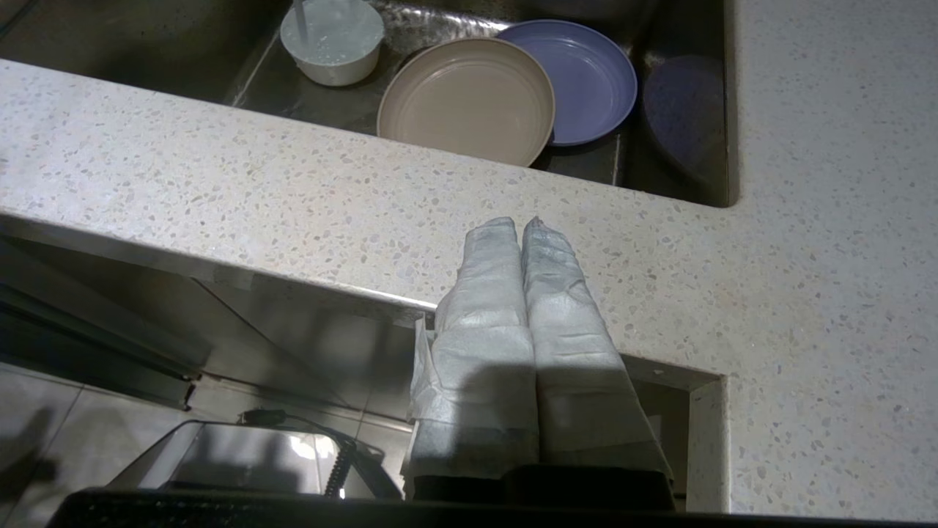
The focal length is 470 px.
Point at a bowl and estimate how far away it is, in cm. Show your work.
Pixel: (333, 39)
Opposite edges: (282, 43), (382, 43)
Size in pixels = 382 - 282 = 100 px
Actual size ≈ 11.3 cm
Depth = focal length * actual size / size in pixels = 470 * 11.3 / 100 = 53.1 cm
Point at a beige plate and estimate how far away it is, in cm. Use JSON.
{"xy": [465, 100], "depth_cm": 51.9}
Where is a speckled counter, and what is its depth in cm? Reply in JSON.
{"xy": [292, 199], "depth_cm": 25.5}
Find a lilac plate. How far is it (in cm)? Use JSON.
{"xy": [594, 81], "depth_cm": 55.5}
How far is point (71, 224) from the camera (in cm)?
24.6
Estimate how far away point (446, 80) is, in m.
0.529
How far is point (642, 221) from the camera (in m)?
0.258
